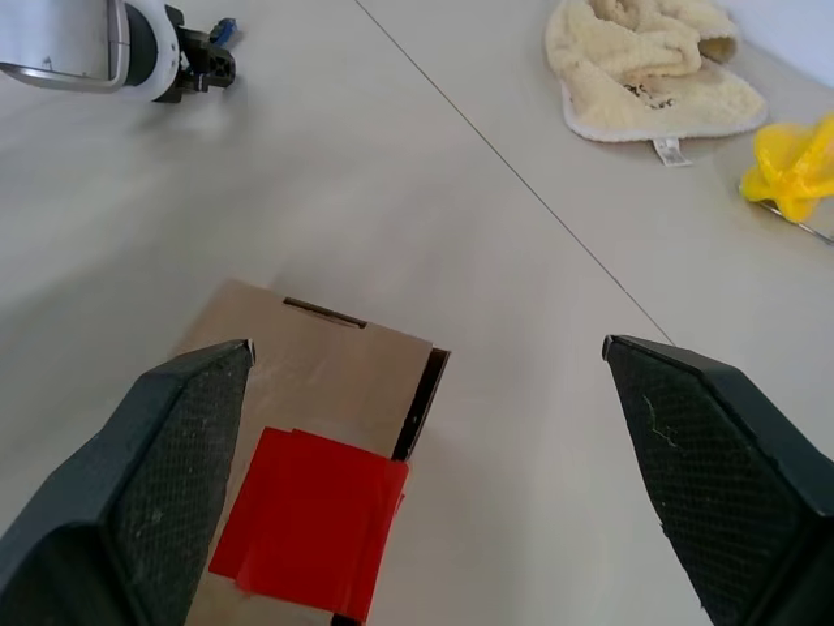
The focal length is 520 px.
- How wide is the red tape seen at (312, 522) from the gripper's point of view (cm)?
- 4 cm
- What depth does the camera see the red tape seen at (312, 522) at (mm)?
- 144 mm
